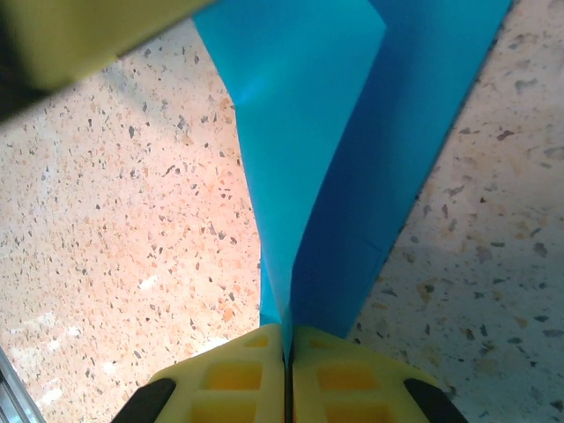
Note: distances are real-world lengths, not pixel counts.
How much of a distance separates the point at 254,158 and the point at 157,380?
0.192 feet

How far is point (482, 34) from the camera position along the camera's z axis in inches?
2.66

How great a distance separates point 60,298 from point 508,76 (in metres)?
0.21

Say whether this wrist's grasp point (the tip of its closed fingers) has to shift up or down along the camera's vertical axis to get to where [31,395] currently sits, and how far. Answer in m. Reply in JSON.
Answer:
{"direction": "down", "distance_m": 0.078}

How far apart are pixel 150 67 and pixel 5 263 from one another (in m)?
0.17

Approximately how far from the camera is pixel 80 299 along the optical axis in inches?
6.56

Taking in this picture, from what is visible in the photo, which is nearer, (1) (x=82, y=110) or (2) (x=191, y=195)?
(2) (x=191, y=195)

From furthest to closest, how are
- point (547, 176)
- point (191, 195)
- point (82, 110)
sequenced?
point (82, 110) > point (191, 195) > point (547, 176)

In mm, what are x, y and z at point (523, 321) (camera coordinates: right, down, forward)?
(50, 22, 72)

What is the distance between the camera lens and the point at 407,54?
0.237 feet

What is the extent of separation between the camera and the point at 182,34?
4.38 inches

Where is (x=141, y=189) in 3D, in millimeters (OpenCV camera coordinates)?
(-54, -10, 132)

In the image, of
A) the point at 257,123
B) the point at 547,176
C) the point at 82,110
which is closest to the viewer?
the point at 547,176

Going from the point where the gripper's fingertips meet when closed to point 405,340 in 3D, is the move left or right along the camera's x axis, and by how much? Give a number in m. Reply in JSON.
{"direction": "right", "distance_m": 0.029}

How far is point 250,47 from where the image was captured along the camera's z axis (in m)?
0.09

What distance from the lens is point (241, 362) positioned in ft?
0.23

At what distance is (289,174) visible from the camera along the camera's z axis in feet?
0.29

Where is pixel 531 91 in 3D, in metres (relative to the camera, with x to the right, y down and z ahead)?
(0.048, -0.024, 0.066)

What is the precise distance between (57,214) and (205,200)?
0.10 m

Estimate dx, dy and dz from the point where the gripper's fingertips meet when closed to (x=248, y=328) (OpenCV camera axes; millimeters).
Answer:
(-13, 2, 19)

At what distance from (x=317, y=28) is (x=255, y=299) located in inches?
3.07

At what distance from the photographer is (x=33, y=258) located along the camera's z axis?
0.19 m

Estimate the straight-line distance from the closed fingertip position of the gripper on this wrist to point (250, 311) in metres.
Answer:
0.02

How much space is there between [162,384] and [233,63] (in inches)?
3.28

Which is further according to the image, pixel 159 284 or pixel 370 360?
pixel 159 284

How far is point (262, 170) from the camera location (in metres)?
0.09
